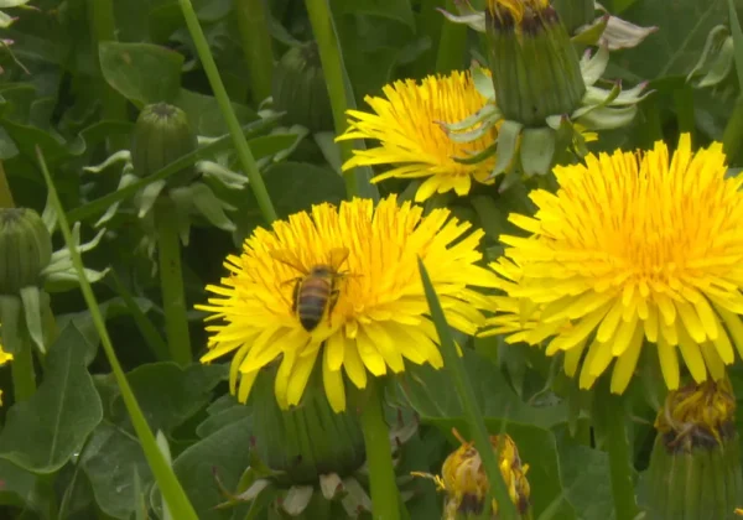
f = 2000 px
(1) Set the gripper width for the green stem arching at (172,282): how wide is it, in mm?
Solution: 4
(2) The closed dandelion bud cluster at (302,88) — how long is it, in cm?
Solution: 1.6
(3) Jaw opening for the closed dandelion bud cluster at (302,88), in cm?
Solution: 1.0
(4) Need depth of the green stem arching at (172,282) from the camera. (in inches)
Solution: 14.5
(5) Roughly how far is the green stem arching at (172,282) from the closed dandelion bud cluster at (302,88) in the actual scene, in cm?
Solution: 4.4
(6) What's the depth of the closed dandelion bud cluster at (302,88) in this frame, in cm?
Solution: 37.7
